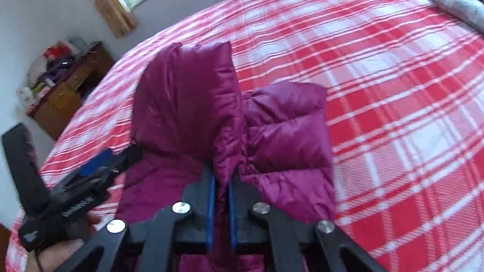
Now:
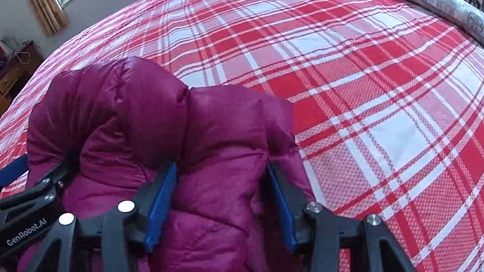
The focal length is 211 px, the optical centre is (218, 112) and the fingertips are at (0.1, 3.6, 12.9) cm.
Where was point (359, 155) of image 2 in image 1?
[402, 150]
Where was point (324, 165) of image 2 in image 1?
[379, 155]
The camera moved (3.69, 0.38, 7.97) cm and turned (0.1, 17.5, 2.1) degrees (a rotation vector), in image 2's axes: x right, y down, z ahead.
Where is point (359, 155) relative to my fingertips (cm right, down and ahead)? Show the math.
In image 1: (402, 150)
Lens distortion: too large to triangulate
Estimated depth ≈ 11.6 cm
Right of the camera ≈ 9.4 cm
Down from the camera ≈ 2.9 cm
From the fingertips = (right, down, depth) - fingertips = (9.4, 2.9, 11.6) - (0.1, 3.6, 12.9) = (9.3, -0.7, -1.3) cm
Would closing now pinch that exact spot? no
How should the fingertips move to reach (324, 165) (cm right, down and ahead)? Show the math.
In image 1: (379, 155)
Lens distortion: too large to triangulate
Estimated depth ≈ 12.2 cm
Right of the camera ≈ 6.9 cm
Down from the camera ≈ 3.5 cm
From the fingertips = (right, down, depth) - fingertips = (6.9, 3.5, 12.2) - (0.1, 3.6, 12.9) = (6.8, -0.1, -0.7) cm
Would closing now pinch that exact spot? no
